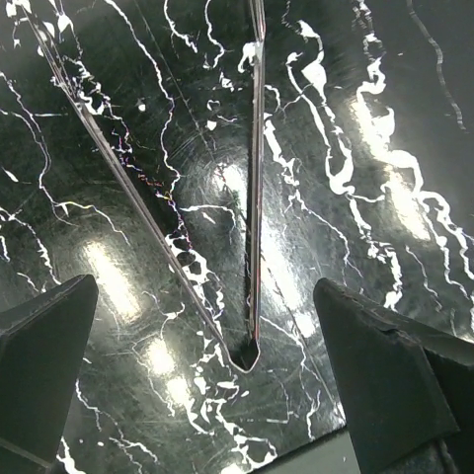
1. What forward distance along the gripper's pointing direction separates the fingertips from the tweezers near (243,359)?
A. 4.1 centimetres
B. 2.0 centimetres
A. 4.1 centimetres
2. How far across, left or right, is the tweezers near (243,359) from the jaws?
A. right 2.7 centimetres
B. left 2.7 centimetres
A. right 2.7 centimetres
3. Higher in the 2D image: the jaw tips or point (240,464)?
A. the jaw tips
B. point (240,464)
A. the jaw tips
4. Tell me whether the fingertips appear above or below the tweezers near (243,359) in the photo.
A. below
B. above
B. above
